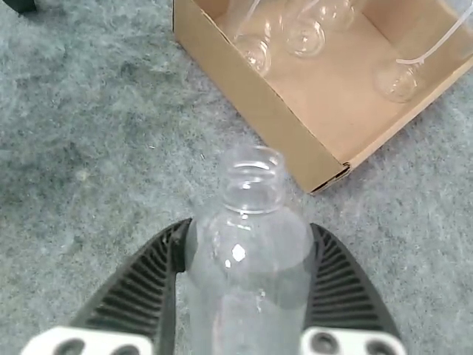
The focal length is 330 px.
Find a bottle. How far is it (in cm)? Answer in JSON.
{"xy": [250, 258], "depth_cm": 12.2}
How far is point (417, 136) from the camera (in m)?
0.26
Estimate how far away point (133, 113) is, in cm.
21.9
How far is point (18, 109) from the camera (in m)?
0.20
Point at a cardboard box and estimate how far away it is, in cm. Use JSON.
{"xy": [318, 110], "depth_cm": 25.0}
